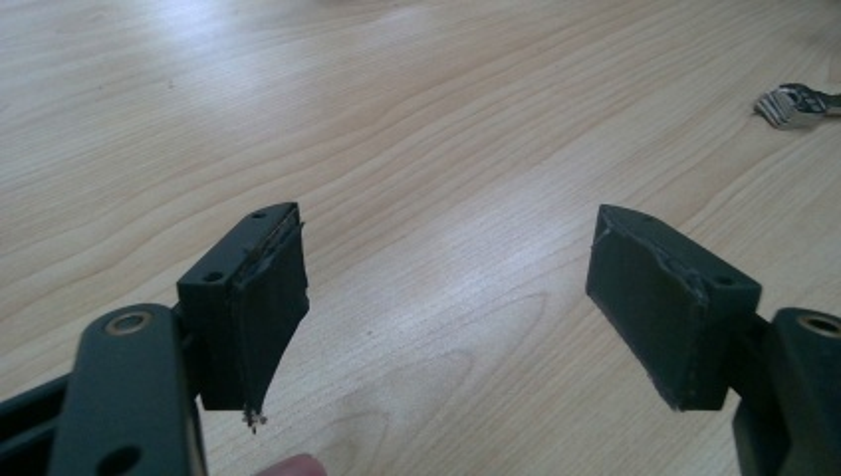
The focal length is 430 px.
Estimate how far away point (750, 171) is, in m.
0.215
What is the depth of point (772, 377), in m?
0.064
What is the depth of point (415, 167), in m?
0.206
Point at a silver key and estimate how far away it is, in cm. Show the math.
Pixel: (792, 106)
Opposite edges: (797, 84), (797, 127)
Apparent span = 127 - 84 = 43 px
True span ≈ 2.4 cm
Distance = focal length * true span / apparent span = 430 * 2.4 / 43 = 24.0 cm
